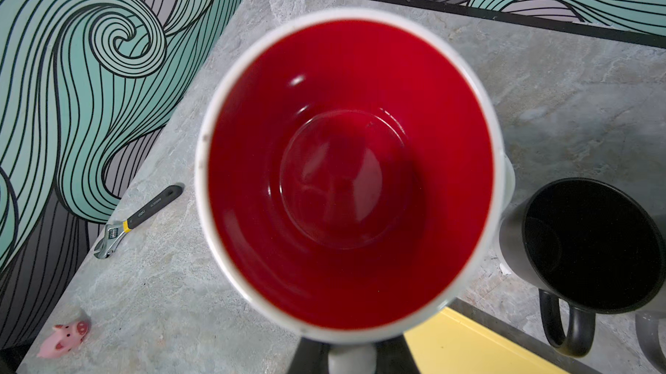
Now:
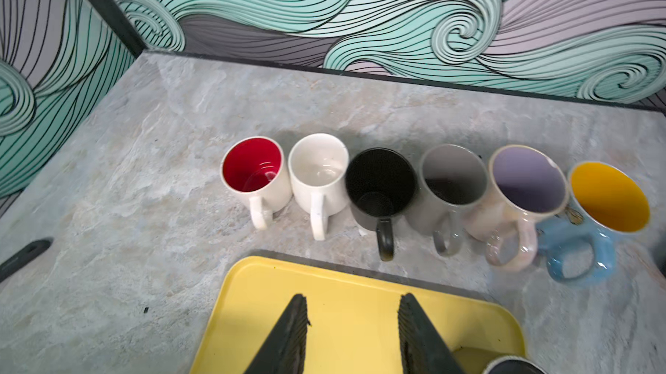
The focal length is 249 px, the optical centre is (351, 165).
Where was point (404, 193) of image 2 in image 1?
[615, 257]
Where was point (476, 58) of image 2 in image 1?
out of view
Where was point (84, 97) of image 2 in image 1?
[204, 36]
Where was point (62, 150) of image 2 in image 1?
[188, 94]
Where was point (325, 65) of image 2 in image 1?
[473, 1]
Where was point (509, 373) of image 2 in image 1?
out of view
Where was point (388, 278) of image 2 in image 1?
[538, 345]
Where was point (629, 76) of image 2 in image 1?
out of view
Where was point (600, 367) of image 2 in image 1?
out of view
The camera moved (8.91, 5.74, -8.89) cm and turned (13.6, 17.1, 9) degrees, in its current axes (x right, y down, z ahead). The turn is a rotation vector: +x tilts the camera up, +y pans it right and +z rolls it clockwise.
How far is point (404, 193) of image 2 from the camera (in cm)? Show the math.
Same point in image 1: (615, 257)
Lens distortion: small
Without the rotation = (615, 257) rotated by (-13.6, -17.1, -9) degrees = (520, 267)
Parallax in x = 520 − 404 = 116 px
Pixels from centre = 520 − 351 = 169 px
Depth = (focal length × move right − pixels from centre × move ahead) / parallax = (249 × 8.91 − 169 × (-8.89)) / 116 = (2218.59 − (-1502.41)) / 116 = 3721 / 116 = 32.1 cm
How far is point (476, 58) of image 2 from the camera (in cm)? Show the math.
Same point in image 1: out of view, so can't triangulate
Estimated depth ≈ 50.9 cm
